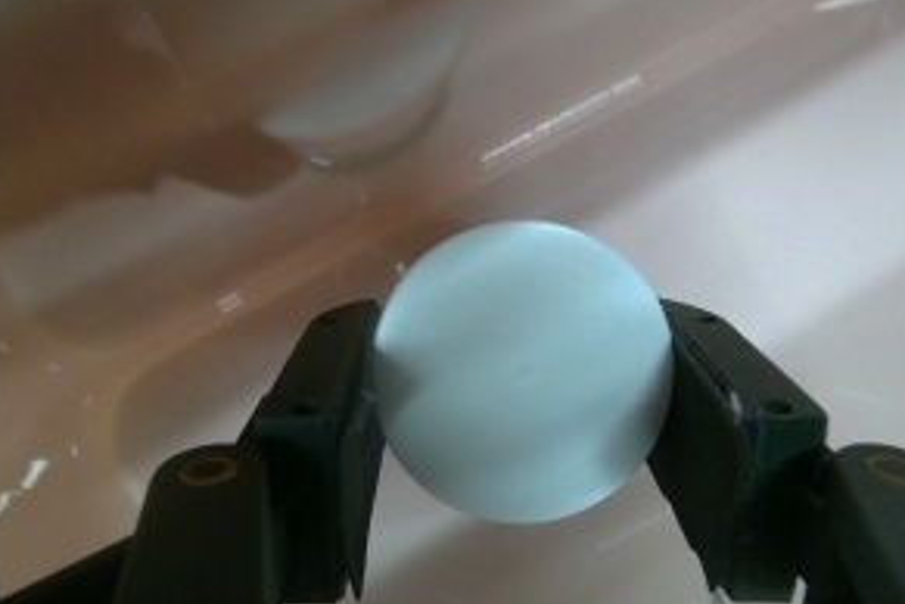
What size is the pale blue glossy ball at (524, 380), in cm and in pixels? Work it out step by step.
Physical size ≈ 4.0 cm
Opposite edges: (524, 222), (524, 521)
Size in pixels = 521 - 222 = 299 px
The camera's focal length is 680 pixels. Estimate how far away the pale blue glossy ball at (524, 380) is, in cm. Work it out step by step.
Distance = focal length * physical size / size in pixels = 680 * 4.0 / 299 = 9.1 cm
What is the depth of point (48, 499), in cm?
14.0
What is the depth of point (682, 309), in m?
0.098
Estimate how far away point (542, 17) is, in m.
0.138
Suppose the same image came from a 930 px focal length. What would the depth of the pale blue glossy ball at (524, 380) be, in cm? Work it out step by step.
Distance = focal length * physical size / size in pixels = 930 * 4.0 / 299 = 12.4 cm
